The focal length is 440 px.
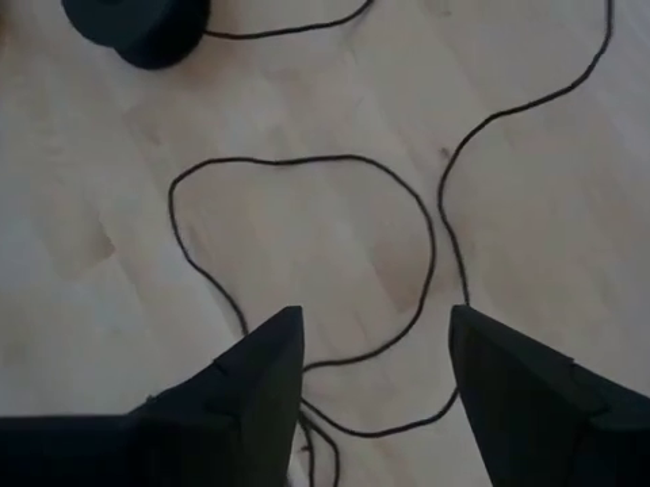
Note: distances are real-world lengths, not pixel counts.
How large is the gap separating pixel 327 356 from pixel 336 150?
4.19 inches

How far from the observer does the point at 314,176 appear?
23.1cm

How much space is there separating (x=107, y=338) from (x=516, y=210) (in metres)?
0.24

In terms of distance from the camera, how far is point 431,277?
216 millimetres

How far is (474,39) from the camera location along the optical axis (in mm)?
213

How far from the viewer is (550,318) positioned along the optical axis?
0.20 m

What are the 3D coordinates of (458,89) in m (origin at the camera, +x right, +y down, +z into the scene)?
(0.065, -0.075, 0.214)

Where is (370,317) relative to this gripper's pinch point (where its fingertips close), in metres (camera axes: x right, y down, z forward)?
(0.010, 0.018, 0.114)

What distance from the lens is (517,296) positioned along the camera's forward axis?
0.677 ft

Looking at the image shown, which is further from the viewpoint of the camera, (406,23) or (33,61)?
(33,61)

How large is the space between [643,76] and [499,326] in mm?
177

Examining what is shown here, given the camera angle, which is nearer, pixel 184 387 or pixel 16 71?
pixel 184 387

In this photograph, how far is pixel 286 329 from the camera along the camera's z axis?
0.09 m

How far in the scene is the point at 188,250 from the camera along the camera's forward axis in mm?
248

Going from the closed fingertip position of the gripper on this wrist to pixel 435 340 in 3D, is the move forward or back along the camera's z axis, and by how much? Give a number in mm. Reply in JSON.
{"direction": "forward", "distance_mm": 106}

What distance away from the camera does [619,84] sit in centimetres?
19.7

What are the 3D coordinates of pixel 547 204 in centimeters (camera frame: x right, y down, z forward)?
(10.5, -1.8, 20.4)

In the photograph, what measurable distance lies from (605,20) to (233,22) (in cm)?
18.6

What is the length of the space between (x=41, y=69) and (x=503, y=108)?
0.888ft

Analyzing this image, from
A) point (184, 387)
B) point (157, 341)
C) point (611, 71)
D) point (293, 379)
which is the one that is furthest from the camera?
point (157, 341)

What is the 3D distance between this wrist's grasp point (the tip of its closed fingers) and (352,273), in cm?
11.7

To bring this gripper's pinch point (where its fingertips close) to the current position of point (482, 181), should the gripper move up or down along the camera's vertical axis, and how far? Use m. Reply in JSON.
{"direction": "up", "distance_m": 0.049}

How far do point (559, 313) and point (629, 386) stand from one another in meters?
0.04

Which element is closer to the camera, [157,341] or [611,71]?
[611,71]

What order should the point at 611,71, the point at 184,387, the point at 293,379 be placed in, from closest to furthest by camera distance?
1. the point at 184,387
2. the point at 293,379
3. the point at 611,71

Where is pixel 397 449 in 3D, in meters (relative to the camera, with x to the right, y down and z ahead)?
(0.036, 0.103, 0.218)

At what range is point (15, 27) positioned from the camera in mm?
278
